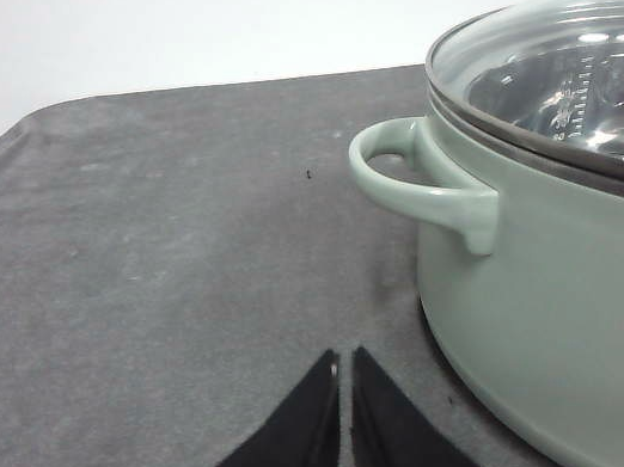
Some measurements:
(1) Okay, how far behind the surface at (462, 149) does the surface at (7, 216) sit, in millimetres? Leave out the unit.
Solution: 295
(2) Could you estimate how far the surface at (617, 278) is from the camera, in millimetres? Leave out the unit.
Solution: 148
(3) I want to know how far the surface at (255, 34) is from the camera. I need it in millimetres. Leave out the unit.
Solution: 698
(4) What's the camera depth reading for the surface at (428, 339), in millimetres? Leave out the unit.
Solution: 293
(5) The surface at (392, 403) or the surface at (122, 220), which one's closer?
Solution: surface at (392, 403)
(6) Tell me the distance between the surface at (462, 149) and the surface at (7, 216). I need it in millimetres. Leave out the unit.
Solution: 426
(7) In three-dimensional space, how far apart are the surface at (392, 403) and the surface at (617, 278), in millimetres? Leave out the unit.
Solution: 89
